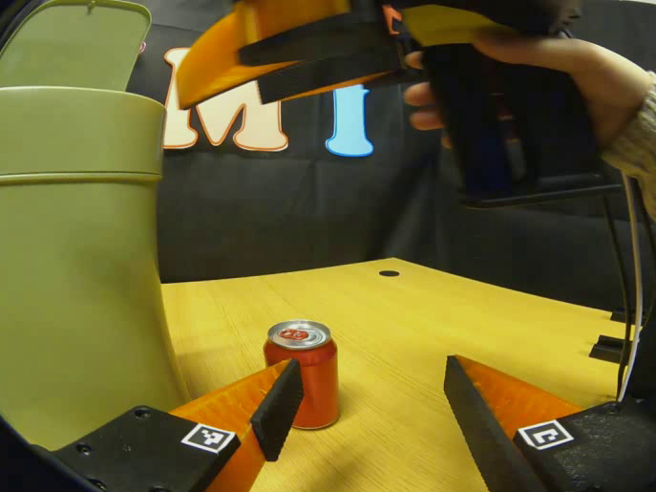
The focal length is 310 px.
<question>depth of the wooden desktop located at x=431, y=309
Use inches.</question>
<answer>20.8 in.</answer>
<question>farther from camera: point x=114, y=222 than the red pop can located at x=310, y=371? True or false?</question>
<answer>False.</answer>
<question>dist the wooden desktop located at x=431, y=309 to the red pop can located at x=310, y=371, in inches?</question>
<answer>15.0 in.</answer>
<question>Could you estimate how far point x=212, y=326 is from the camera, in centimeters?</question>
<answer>45.9 cm.</answer>
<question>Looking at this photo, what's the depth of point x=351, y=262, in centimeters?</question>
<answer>91.0 cm.</answer>
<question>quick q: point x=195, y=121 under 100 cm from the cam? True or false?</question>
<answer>True.</answer>
